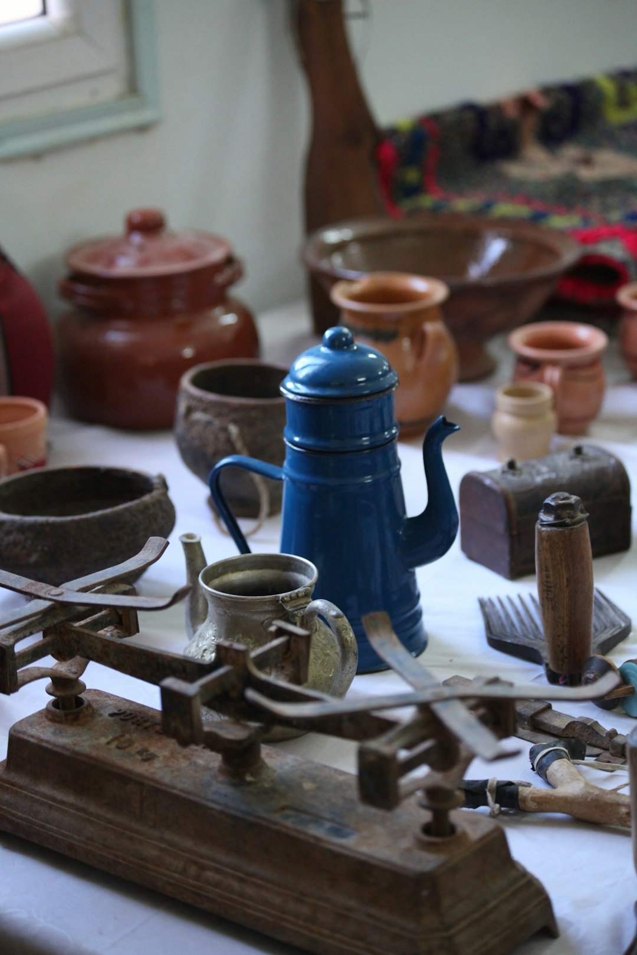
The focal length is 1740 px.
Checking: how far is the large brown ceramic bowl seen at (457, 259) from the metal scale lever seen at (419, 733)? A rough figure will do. 3 feet
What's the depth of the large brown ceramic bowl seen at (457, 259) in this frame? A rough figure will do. 7 feet
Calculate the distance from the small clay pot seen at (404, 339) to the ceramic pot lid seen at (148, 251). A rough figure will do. 1 foot
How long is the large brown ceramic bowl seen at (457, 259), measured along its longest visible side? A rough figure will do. 1 foot
